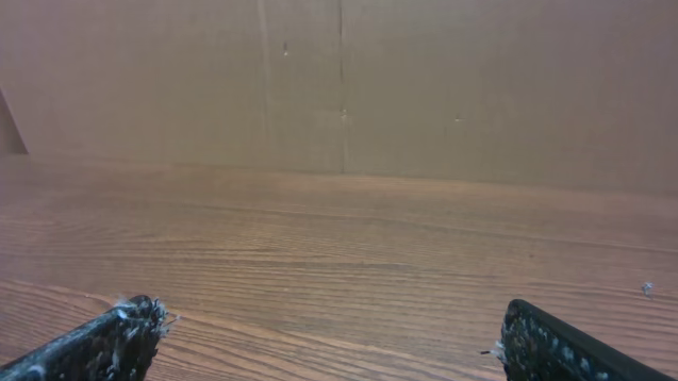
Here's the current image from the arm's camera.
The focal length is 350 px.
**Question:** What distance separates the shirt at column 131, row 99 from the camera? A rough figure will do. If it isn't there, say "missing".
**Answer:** missing

**Question:** Give the depth of pixel column 362, row 261 relative to the camera. A rough figure will do.
**Answer:** 415 mm

**Question:** Estimate how far the cardboard wall at column 340, row 85 lies from pixel column 376, row 132 in the physical scene. A rough figure will do. If it isn't there, say "missing".
**Answer:** 103 mm

**Question:** is pixel column 568, row 148 nearer to camera compared to pixel column 274, row 249
**Answer:** no

